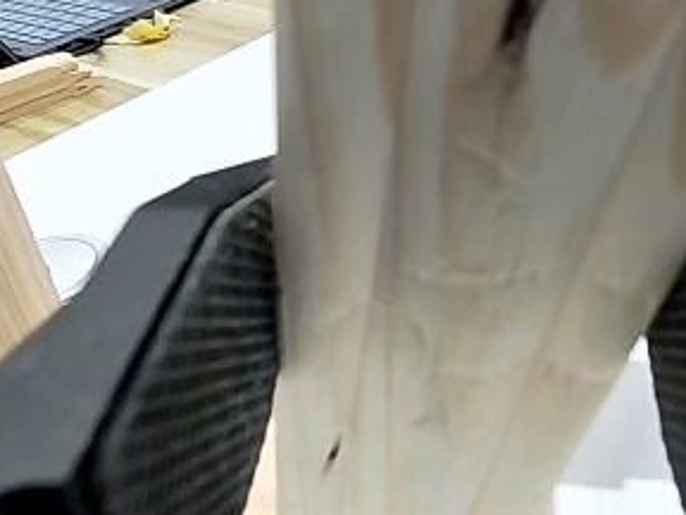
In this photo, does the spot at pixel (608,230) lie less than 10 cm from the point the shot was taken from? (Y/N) Y
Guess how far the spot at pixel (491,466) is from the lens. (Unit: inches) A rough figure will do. About 4 in.
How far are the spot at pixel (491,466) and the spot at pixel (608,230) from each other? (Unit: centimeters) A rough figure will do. Around 4 cm.
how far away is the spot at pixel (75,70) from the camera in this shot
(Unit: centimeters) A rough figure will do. Somewhere near 58 cm.
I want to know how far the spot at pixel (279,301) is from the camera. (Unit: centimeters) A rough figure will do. I'd estimate 9 cm.
